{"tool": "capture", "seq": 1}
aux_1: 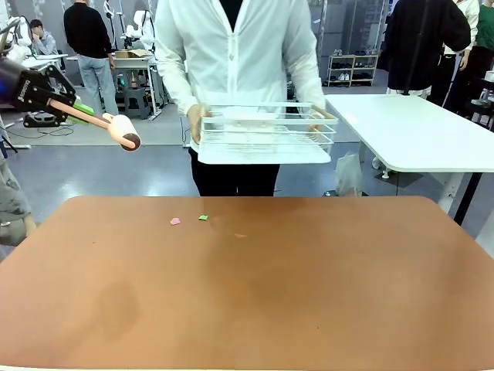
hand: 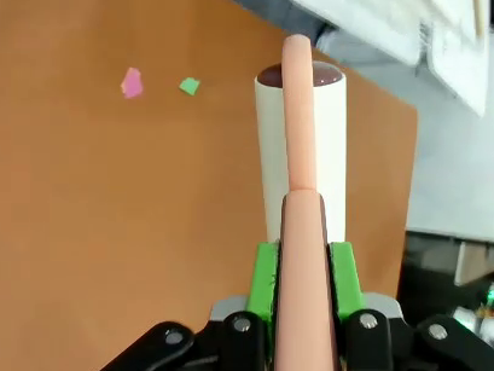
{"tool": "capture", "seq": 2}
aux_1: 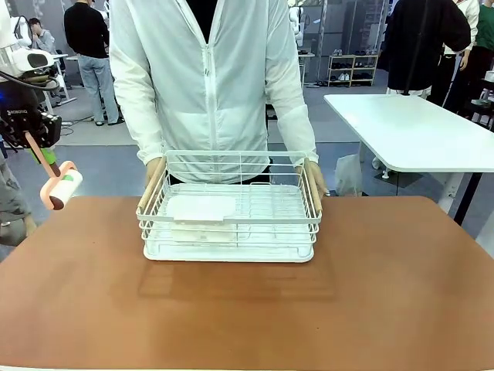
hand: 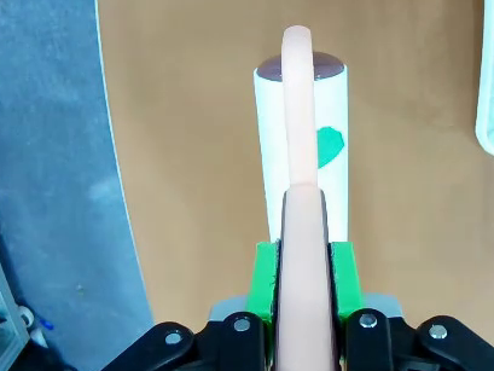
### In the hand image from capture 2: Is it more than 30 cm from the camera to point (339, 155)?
nope

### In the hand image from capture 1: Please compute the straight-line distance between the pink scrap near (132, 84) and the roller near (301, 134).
35.9 cm

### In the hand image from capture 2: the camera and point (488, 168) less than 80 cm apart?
yep

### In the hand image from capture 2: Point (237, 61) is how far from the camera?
36.7 cm

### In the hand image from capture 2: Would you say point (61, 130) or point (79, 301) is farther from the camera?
point (79, 301)

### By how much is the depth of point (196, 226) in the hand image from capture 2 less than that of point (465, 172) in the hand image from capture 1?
105.4 cm

